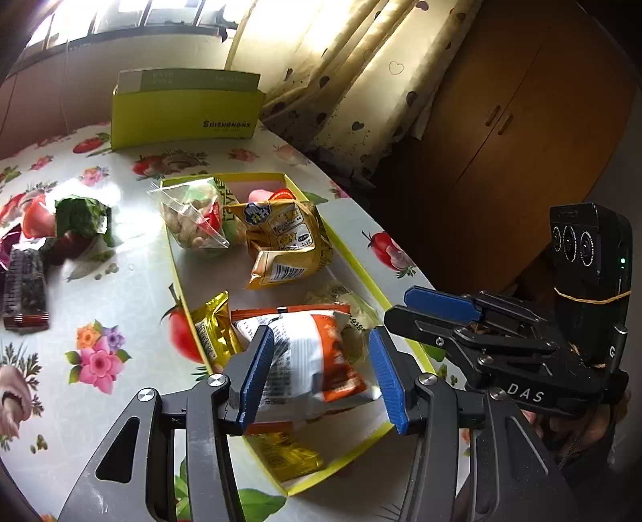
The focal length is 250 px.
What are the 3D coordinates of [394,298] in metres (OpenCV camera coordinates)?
(0.085, 0.032, 0.271)

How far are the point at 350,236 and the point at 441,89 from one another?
0.858 meters

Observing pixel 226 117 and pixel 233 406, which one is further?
pixel 226 117

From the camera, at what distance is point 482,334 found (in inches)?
4.22

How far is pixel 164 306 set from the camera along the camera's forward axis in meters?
0.164

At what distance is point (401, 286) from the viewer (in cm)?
29.2

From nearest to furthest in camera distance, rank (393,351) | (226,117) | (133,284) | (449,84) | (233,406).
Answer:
(233,406)
(393,351)
(133,284)
(226,117)
(449,84)

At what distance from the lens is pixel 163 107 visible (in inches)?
10.29

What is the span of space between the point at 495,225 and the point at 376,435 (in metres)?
0.852

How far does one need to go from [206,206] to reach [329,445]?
20.1 centimetres

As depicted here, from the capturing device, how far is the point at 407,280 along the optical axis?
30.3 centimetres

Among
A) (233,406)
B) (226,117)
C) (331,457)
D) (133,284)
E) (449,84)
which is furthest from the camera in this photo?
(449,84)

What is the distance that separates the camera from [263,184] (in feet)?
0.911

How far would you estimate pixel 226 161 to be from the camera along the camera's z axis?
0.331 m

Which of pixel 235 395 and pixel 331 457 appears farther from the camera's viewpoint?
pixel 331 457

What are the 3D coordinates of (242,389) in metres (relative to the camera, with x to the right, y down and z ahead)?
(-0.026, 0.040, 0.074)

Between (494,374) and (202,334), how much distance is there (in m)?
0.165

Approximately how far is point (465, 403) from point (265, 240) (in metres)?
0.179

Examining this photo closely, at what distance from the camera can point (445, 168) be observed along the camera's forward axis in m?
0.779

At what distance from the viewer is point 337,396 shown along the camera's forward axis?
0.365ft

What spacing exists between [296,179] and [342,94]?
50.3 cm

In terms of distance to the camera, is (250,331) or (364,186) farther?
(364,186)

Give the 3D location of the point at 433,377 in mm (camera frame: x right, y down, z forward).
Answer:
(41, 39, 76)
